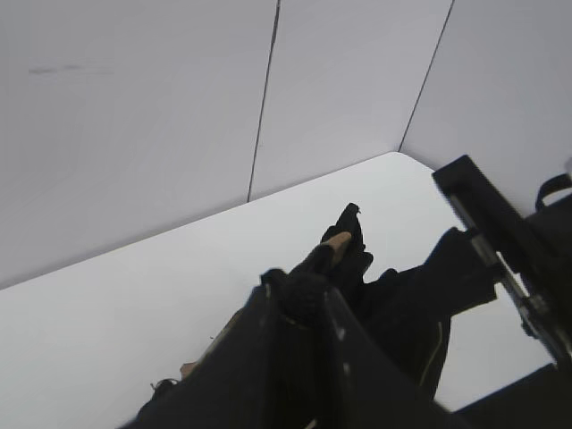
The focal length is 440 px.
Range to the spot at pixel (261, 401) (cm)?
Maybe 7.0 centimeters.
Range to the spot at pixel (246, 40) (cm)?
Maybe 49.0 centimeters.
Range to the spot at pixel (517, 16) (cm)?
Maybe 65.1 centimeters.
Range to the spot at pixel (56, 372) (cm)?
Maybe 39.4 centimeters.
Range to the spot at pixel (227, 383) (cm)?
Maybe 7.3 centimeters.
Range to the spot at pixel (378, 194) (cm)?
Maybe 68.5 centimeters.
